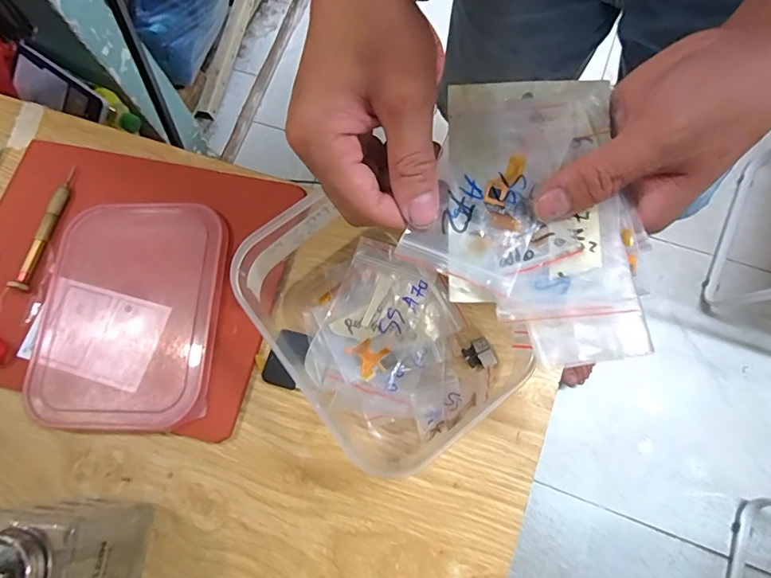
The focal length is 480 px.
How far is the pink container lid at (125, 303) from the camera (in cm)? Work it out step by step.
Edges: (127, 203), (127, 430)
Actual size parallel to the image plane ≈ 16.9 cm
Apparent size = 430 - 203 = 227 px
Depth = focal length · actual size / apparent size = 480 · 16.9 / 227 = 35.7 cm
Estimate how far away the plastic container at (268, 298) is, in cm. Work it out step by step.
Edges: (279, 214), (463, 436)
Actual size parallel to the image plane ≈ 18.9 cm
Apparent size = √((463 - 279)² + (436 - 214)²) = 288 px
Depth = focal length · actual size / apparent size = 480 · 18.9 / 288 = 31.5 cm
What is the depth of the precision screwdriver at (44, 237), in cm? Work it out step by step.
Edges: (74, 168), (13, 288)
Actual size parallel to the image plane ≈ 10.6 cm
Apparent size = √((74 - 13)² + (288 - 168)²) = 135 px
Depth = focal length · actual size / apparent size = 480 · 10.6 / 135 = 37.7 cm
